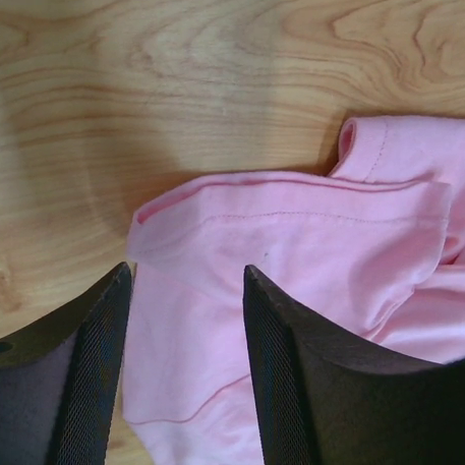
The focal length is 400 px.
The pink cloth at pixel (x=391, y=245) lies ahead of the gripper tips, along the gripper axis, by 0.045 metres.
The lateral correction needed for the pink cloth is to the right.
